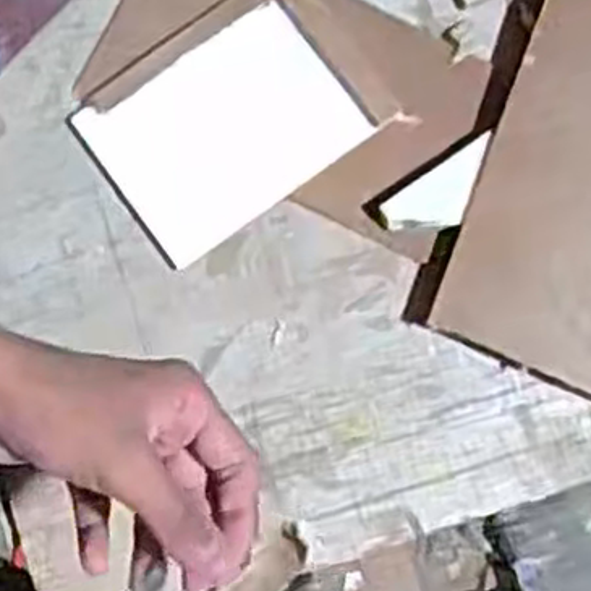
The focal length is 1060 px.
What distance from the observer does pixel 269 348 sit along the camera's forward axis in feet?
2.357

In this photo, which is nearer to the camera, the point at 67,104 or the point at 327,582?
the point at 67,104

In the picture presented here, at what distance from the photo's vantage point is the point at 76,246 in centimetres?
71.6

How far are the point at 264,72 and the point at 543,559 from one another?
2.632ft

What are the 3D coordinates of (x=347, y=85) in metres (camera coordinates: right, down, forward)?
(0.035, -0.145, 0.735)

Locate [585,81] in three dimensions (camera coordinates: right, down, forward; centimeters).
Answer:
(19.3, -14.4, 73.4)

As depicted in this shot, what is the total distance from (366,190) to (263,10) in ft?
0.473

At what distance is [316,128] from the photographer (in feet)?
2.397

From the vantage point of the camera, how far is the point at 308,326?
2.372 ft

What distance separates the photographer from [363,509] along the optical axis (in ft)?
2.301

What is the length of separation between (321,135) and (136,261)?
15.3 centimetres

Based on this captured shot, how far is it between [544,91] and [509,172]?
0.203ft

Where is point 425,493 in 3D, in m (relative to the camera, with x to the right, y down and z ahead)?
(0.083, 0.128, 0.708)

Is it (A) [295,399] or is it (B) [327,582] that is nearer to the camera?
(A) [295,399]

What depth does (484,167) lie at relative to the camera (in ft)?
2.357

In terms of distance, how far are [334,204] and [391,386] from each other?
128 millimetres

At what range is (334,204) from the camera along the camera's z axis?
0.728 m

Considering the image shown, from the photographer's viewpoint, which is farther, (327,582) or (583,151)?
(327,582)

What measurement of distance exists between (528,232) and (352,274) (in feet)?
0.385

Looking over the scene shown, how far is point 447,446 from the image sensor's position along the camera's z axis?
0.715 m

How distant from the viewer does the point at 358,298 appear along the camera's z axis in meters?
0.726
